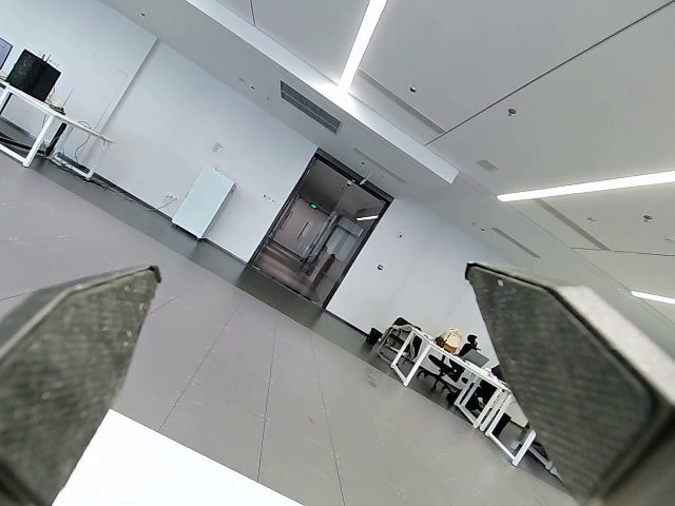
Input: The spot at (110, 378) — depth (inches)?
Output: Roughly 2.8 in.
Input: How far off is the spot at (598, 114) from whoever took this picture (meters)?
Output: Roughly 2.198 m.
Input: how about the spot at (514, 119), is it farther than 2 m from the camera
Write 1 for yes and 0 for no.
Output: 1
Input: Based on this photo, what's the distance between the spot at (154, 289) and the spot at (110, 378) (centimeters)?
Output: Roughly 2.8 cm.
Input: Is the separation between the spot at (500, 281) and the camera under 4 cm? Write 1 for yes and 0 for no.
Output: 0
